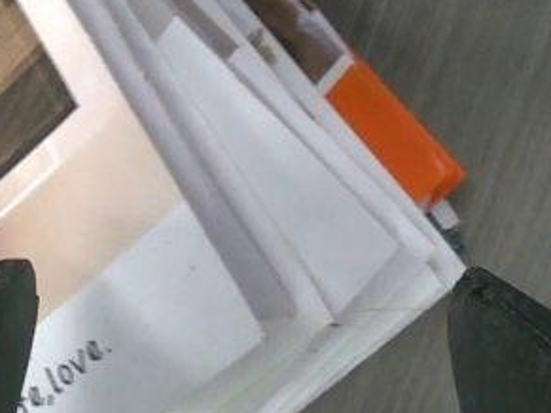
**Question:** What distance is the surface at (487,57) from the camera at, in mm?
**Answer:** 323 millimetres

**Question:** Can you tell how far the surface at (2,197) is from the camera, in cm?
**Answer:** 18.4 centimetres

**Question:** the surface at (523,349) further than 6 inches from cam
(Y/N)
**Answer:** N

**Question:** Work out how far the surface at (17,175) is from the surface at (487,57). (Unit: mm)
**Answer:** 205 millimetres

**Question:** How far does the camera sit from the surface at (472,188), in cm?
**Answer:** 32.3 centimetres

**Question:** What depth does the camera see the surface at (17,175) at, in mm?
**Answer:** 183 millimetres

